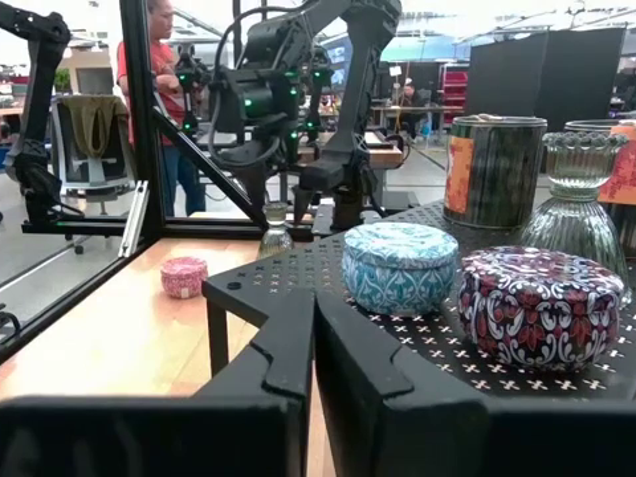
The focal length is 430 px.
The distance between the lens and the point at 573,278 is 18 cm.
The distance between the lens and the point at 135,301 is 53 cm.
The distance between the lens and the point at 285,154 is 58 cm.
The distance between the lens and the point at 420,122 is 387 cm.
The distance between the lens and the point at 138,361 is 41 cm.
The distance between the lens and the point at 52,380 is 38 cm.
